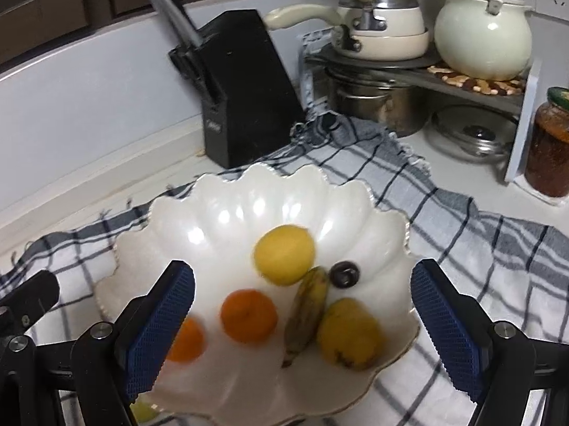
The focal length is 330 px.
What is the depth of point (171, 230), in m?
0.330
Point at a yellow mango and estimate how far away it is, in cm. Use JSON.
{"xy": [350, 333], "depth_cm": 20.8}
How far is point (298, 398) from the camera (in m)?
0.200
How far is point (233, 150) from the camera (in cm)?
47.9
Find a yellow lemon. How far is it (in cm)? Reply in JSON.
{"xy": [285, 253], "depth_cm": 28.4}
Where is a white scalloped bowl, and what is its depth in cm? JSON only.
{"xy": [203, 223], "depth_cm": 35.1}
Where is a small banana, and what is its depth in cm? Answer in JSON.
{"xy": [308, 315], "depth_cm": 24.5}
